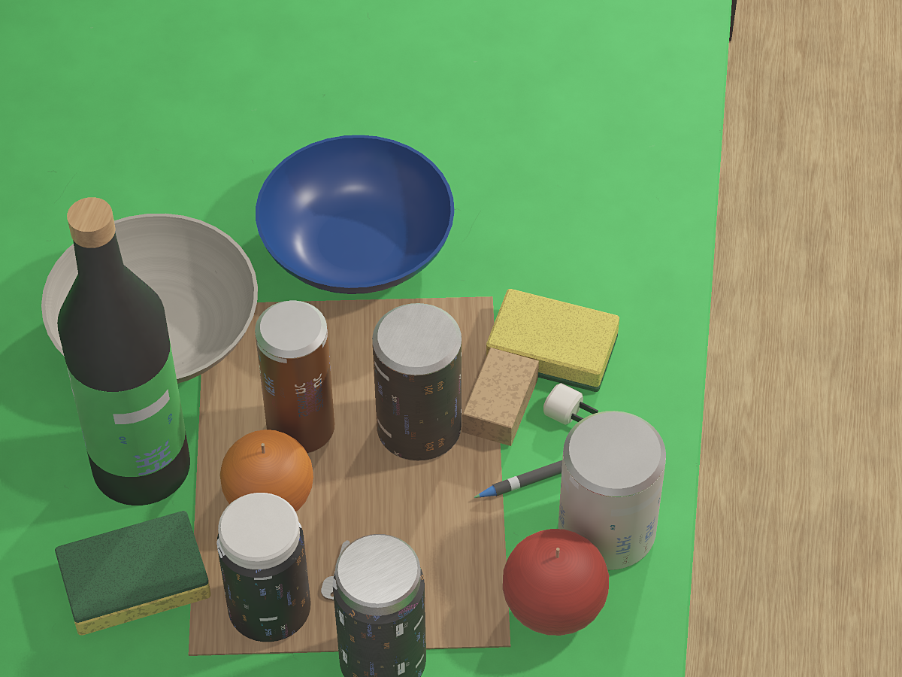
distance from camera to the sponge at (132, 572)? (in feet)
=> about 5.4 feet
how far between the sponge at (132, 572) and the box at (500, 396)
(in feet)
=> about 1.0 feet
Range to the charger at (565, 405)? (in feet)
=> about 5.7 feet
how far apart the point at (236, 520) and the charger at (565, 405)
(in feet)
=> about 1.0 feet
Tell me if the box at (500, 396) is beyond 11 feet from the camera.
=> no
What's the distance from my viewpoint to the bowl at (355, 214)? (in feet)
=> about 6.2 feet
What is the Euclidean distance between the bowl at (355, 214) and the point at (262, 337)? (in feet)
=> about 0.9 feet
